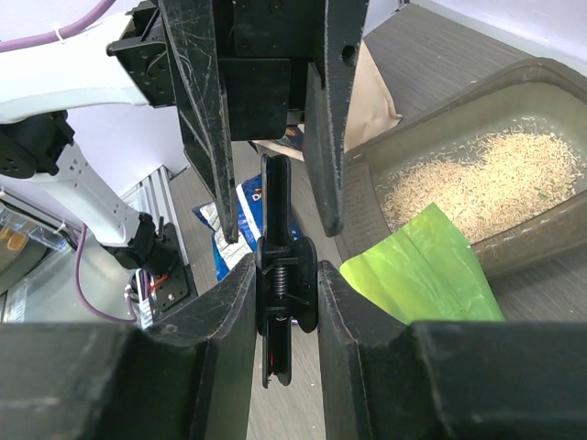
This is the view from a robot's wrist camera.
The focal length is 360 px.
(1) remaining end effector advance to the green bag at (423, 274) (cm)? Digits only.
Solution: 7.6
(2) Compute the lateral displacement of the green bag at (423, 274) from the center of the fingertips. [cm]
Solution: 11.0 to the right
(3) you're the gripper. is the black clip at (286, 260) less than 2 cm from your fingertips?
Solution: Yes.
